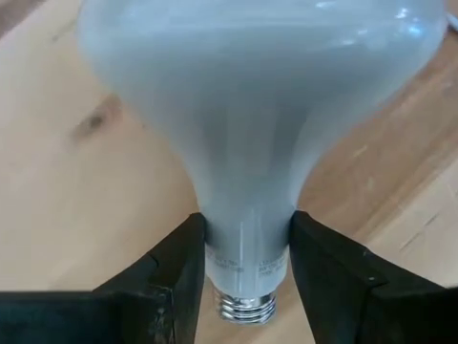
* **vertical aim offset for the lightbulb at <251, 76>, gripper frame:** 5.2 cm up
